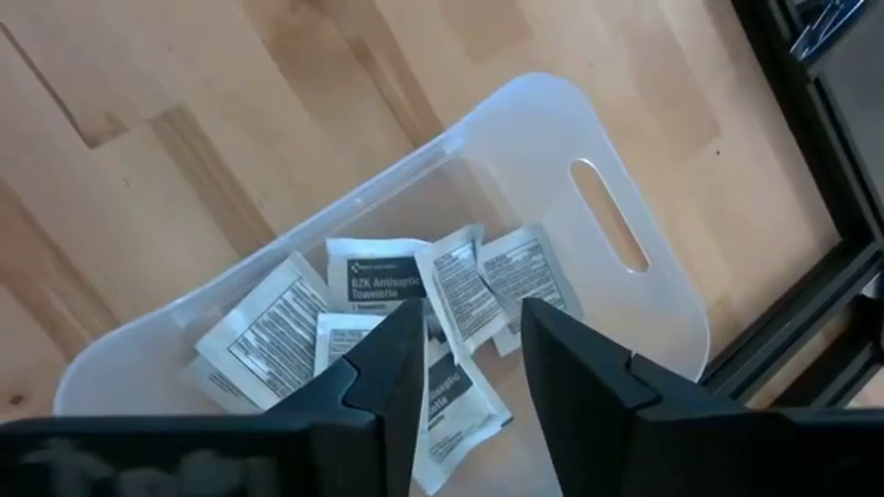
Check the wrist cam and decide if the hand goes up or down to aim at the white packet at column 258, row 345. Answer in a sentence.

The gripper, to aim squarely at the white packet at column 258, row 345, must move in the image down.

How far is the dark label at column 381, row 278 from my fingertips? Use millimeters. Answer in a sentence.

The dark label at column 381, row 278 is located 106 millimetres from the end effector's fingertips.

How far in front of the end effector tip, along its axis, is the white packet at column 258, row 345? Use millimeters. Answer in a sentence.

Ignoring sideways offset, the white packet at column 258, row 345 is ahead of the fingertips along the approach axis by 64 millimetres.

So is the white packet at column 258, row 345 left of the fingers, or right of them? Answer in a sentence.

Measured against the claw, the white packet at column 258, row 345 lies left.

